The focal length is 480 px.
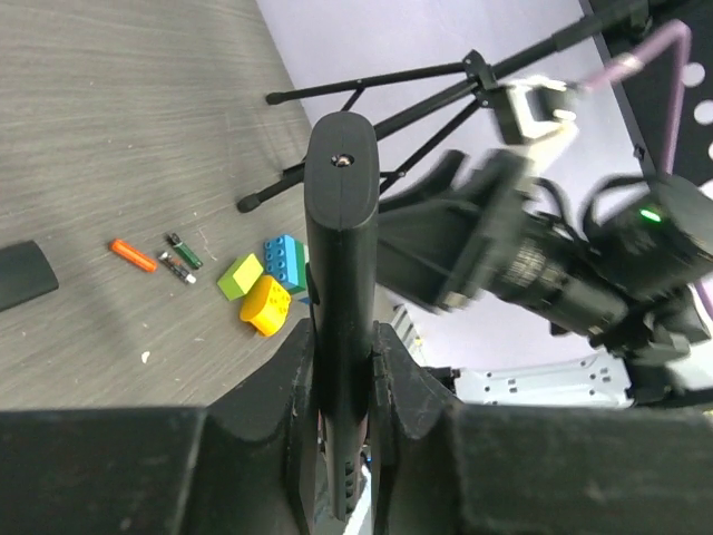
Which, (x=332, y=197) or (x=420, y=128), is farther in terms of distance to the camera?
(x=420, y=128)

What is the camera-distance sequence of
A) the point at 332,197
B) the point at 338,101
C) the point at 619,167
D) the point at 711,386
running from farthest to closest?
the point at 338,101 > the point at 619,167 > the point at 711,386 > the point at 332,197

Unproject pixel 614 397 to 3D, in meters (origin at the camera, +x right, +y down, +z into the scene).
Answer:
(0.283, 0.143, 0.528)

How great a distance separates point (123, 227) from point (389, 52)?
0.545 metres

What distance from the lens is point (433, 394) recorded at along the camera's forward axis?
0.087 metres

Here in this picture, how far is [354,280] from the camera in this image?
9.3 centimetres

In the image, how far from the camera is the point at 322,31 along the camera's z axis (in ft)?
2.642

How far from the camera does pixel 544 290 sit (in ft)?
1.010

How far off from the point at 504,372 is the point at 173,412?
58.0 cm

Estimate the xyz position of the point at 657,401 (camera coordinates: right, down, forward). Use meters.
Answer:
(0.325, 0.145, 0.518)

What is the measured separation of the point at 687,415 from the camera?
35mm

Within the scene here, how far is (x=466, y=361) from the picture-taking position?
3.047 feet

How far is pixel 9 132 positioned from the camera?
361 mm

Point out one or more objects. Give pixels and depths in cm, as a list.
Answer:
- remote control (341, 223): 8.5 cm

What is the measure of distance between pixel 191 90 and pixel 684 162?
566mm

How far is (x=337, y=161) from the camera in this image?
0.305ft

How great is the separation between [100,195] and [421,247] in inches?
11.70

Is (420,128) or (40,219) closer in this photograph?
(40,219)
